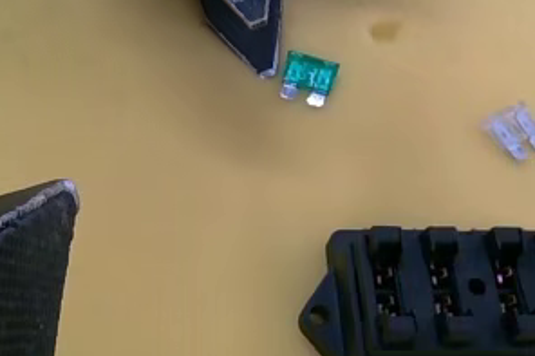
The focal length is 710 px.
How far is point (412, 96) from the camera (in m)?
0.252
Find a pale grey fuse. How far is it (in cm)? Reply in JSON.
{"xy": [514, 131], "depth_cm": 24.8}
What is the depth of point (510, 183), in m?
0.237
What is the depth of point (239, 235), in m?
0.212
